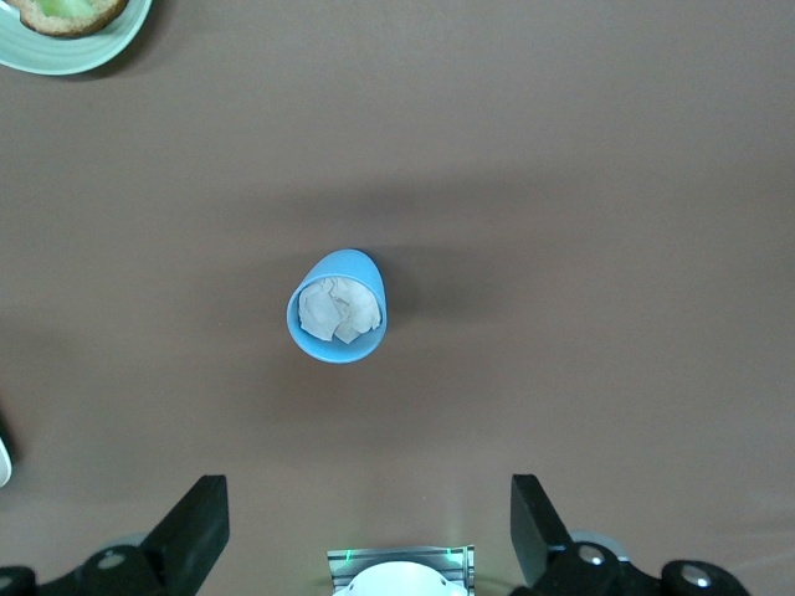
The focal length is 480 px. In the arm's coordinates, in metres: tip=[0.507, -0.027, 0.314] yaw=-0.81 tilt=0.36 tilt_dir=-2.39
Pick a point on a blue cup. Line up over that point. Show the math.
Blue cup: pixel (349, 263)
Going straight down, the gripper lands at: (390, 223)
Gap right in the picture ~ -0.033 m
Gap up in the picture ~ -0.016 m
Picture right, in the arm's axes = (cos(yaw), sin(yaw)) = (cos(-0.81), sin(-0.81)) = (0.689, -0.724)
Picture up, in the arm's axes = (-sin(yaw), cos(yaw)) = (0.724, 0.689)
Move = gap right * picture right + gap up * picture up = -0.033 * (0.689, -0.724) + (-0.016) * (0.724, 0.689) = (-0.034, 0.013) m
New position = tip + move = (0.507, -0.027) + (-0.034, 0.013) = (0.473, -0.014) m
Length of the move = sqrt((-0.034)**2 + 0.013**2) = 0.036 m
Lined up before the move (within 0.02 m)? 0.036 >= 0.02, so no
